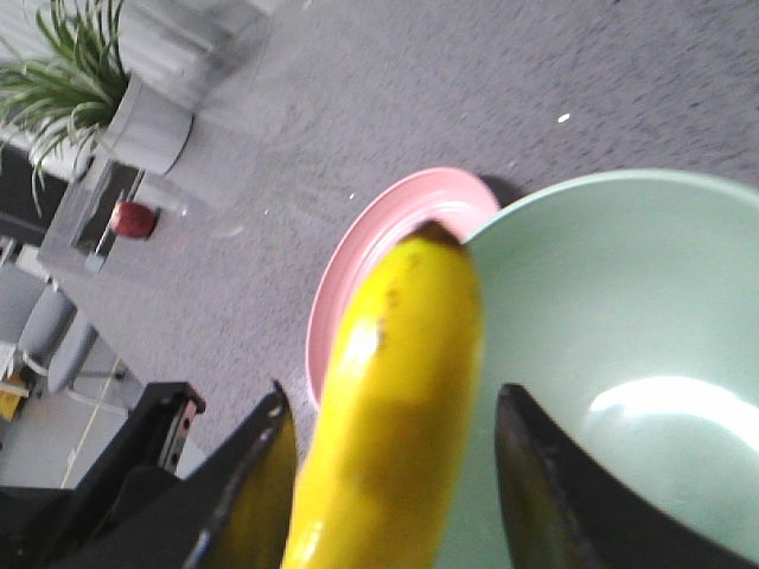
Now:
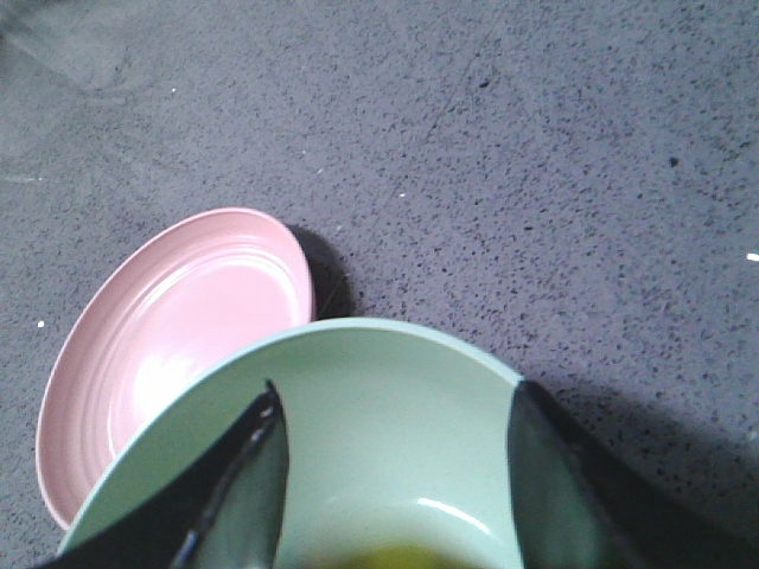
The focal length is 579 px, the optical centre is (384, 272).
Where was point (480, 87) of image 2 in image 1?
[615, 3]
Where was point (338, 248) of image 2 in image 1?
[514, 181]
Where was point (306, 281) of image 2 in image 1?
[493, 206]
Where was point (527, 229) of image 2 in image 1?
[692, 106]
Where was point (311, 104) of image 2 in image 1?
[461, 74]
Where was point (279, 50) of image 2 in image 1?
[422, 41]
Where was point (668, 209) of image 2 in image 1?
out of view
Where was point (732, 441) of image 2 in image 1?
out of view
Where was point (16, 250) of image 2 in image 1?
[253, 266]
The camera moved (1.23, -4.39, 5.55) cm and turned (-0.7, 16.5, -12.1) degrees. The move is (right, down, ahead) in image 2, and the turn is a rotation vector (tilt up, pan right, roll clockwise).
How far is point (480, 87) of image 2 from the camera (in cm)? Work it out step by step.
Same point in image 1: (615, 3)
Lens distortion: small
Without the rotation = (615, 3) rotated by (0.7, -16.5, 12.1) degrees = (486, 50)
Shift in y = 50 − 87 = -37 px
Pixels from centre = 50 − 272 = -222 px
Depth = (focal length × move down − pixels from centre × move ahead) / shift = (579 × (-4.39) − (-222) × 5.55) / (-37) = (-2541.81 − (-1232.1)) / (-37) = -1309.71 / (-37) = 35.4 cm
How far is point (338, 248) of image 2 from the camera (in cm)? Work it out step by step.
Same point in image 1: (514, 181)
Lens distortion: small
Without the rotation = (514, 181) rotated by (0.7, -16.5, 12.1) degrees = (363, 187)
Shift in y = 187 − 248 = -61 px
Pixels from centre = 187 − 272 = -85 px
Depth = (focal length × move down − pixels from centre × move ahead) / shift = (579 × (-4.39) − (-85) × 5.55) / (-61) = (-2541.81 − (-471.75)) / (-61) = -2070.06 / (-61) = 33.9 cm
